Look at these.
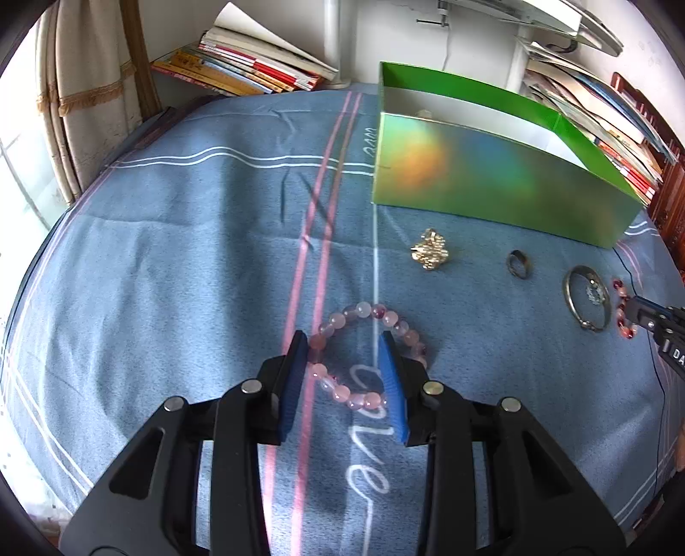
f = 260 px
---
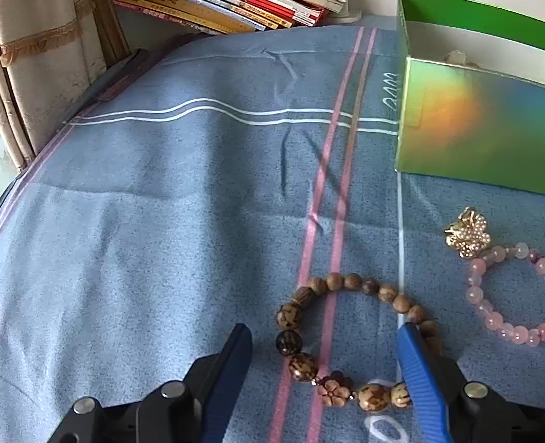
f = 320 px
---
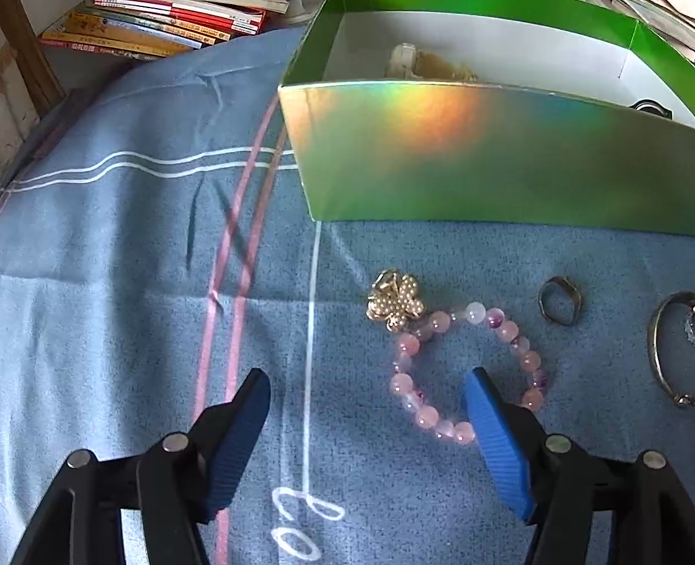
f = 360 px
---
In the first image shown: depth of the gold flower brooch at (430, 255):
150 mm
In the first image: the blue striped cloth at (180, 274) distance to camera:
153 mm
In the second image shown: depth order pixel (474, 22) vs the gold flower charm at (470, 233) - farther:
Pixel (474, 22)
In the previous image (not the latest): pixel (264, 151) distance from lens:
207 mm
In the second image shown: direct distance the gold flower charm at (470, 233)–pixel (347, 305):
67 mm
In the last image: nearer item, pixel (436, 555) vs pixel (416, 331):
Pixel (436, 555)
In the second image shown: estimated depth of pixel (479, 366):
98 mm
